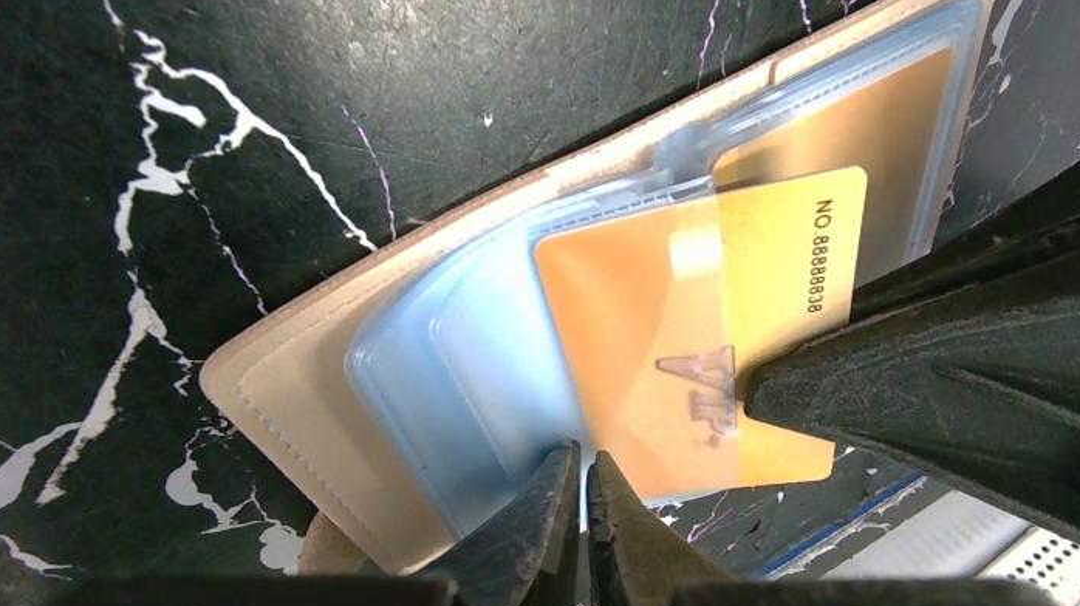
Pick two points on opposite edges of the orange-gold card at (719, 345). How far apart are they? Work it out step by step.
Real span ≈ 5.3 cm
Edges: (573, 376), (845, 320)
Apparent span = √((845 − 573)² + (376 − 320)²) = 278 px
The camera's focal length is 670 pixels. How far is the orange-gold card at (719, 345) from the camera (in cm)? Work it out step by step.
Distance from the camera = focal length × real span ÷ apparent span = 670 × 5.3 ÷ 278 = 12.8 cm
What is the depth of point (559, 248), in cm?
10.6
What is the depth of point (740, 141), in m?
0.110
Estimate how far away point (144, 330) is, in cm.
8.6
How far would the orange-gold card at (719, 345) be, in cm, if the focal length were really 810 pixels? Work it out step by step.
Distance from the camera = focal length × real span ÷ apparent span = 810 × 5.3 ÷ 278 = 15.4 cm
